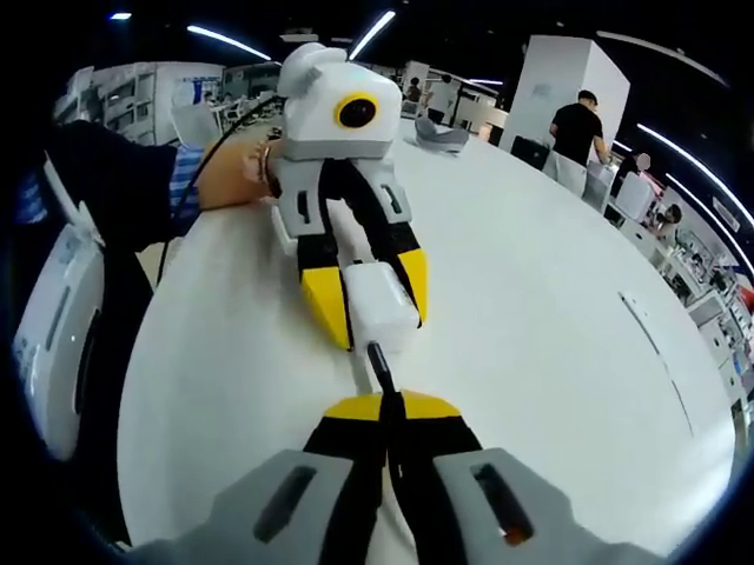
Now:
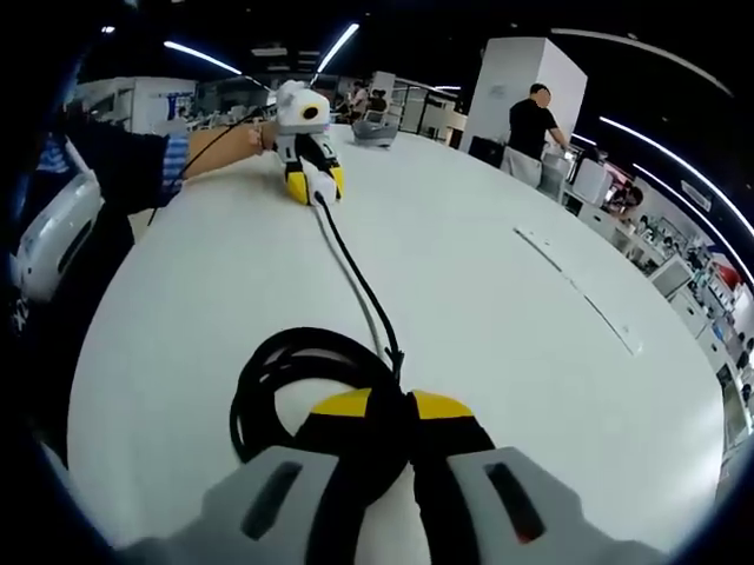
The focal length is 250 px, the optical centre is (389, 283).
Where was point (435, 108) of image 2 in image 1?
[468, 101]
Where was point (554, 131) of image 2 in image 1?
[597, 138]
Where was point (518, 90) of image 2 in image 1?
[563, 91]
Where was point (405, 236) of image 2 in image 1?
[561, 339]
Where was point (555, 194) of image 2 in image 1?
[598, 206]
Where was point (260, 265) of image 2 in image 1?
hidden
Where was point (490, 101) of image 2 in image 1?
[533, 100]
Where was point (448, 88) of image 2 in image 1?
[486, 82]
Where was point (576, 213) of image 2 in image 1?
[617, 227]
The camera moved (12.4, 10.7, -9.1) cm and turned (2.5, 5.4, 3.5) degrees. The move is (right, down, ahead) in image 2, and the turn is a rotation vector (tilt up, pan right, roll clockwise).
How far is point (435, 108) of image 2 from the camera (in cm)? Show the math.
Same point in image 1: (468, 101)
Lens distortion: too large to triangulate
Depth ≈ 516.9 cm
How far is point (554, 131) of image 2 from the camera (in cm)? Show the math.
Same point in image 1: (597, 138)
Lens distortion: too large to triangulate
Depth ≈ 151.8 cm
